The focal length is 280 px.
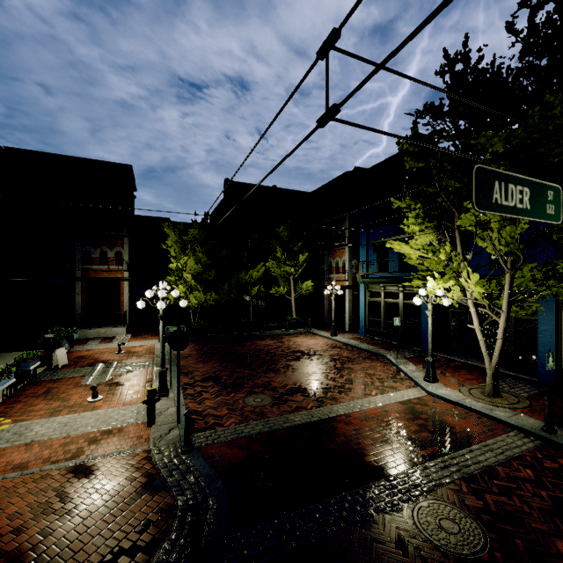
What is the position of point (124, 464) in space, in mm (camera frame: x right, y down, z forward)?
(-3199, 3718, 5734)

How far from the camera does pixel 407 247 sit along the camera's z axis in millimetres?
10383

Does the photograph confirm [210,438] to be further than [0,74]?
No

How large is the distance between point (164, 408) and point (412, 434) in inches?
266

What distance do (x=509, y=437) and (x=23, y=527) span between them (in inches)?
388

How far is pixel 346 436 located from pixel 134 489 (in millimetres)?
4638

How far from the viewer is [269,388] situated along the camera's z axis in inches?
397

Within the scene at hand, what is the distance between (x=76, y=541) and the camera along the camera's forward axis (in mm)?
4074

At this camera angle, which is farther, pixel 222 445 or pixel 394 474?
pixel 222 445

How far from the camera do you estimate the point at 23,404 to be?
8539mm

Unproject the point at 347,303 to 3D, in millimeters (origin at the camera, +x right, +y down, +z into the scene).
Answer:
(4999, 1622, 21188)

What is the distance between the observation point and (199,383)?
10617 mm

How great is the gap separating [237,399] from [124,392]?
3.81m

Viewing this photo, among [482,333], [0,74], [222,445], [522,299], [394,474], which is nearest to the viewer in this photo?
[394,474]

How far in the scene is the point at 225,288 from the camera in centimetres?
1964

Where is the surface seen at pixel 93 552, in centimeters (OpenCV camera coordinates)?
(-264, 381, 396)

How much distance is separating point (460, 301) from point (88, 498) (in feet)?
36.5

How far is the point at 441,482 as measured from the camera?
5.36 m

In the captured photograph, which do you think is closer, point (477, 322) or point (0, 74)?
point (477, 322)

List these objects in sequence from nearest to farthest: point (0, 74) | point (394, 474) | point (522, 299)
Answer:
1. point (394, 474)
2. point (522, 299)
3. point (0, 74)

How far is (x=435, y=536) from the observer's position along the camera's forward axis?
13.9ft

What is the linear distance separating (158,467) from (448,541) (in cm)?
511

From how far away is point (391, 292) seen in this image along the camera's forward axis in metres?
17.2
